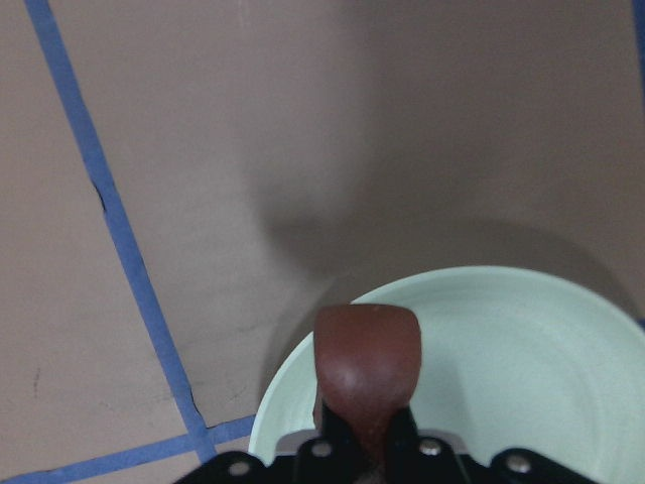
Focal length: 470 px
| depth at the surface at (24, 84) (mm) | 202 |
| the surface at (151, 386) camera range (mm) | 232 |
| Distance (the surface at (449, 284), the surface at (151, 468)) (mm) | 180 |
| the surface at (181, 193) distance from viewpoint (mm) | 211 |
| farther from camera (the surface at (151, 468) vs the surface at (449, 284)) | surface at (151, 468) |
| point-to-point distance the surface at (575, 38)–the surface at (24, 84) (mm) | 236 |
| Euclidean the surface at (181, 193)–the surface at (617, 18) (mm) | 200 |
